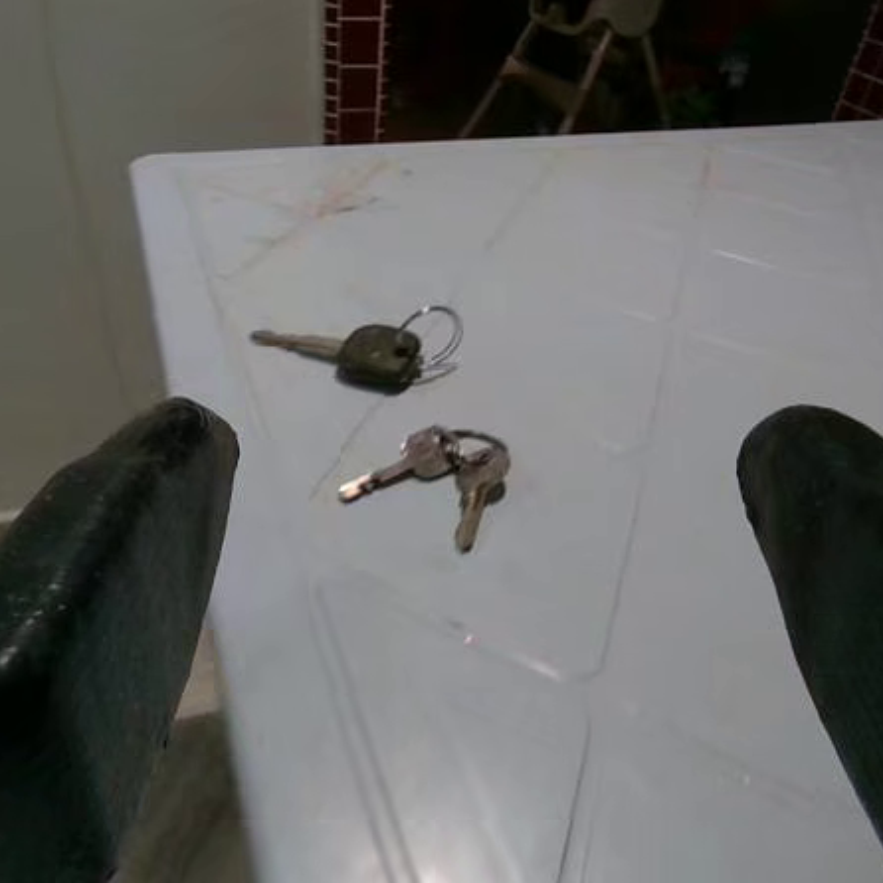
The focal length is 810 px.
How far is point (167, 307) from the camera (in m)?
0.38
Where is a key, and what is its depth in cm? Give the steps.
Position in the image: (428, 452)
Endpoints: (346, 481), (457, 444)
Size in pixels = sqrt((457 - 346)**2 + (481 - 444)**2) = 117 px
Actual size ~ 4.4 cm
Distance = focal length * actual size / size in pixels = 810 * 4.4 / 117 = 30.5 cm
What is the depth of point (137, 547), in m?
0.07
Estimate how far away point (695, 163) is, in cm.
62.6
